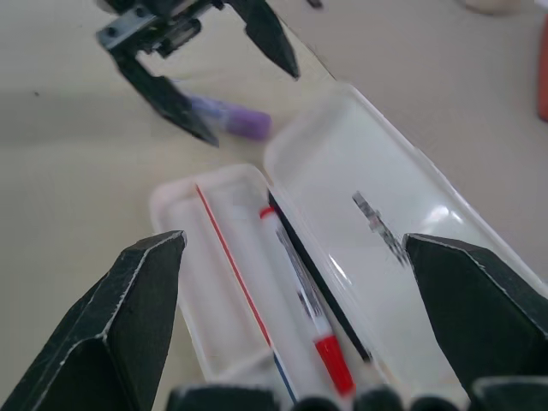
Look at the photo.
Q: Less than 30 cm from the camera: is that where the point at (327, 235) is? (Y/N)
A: Y
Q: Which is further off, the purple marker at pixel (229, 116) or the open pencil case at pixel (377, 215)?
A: the purple marker
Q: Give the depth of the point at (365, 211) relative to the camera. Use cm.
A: 21.6 cm
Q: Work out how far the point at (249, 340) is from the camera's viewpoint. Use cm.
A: 20.1 cm
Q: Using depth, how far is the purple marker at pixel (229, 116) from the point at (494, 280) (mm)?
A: 260 mm
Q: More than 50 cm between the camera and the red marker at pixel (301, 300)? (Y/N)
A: N
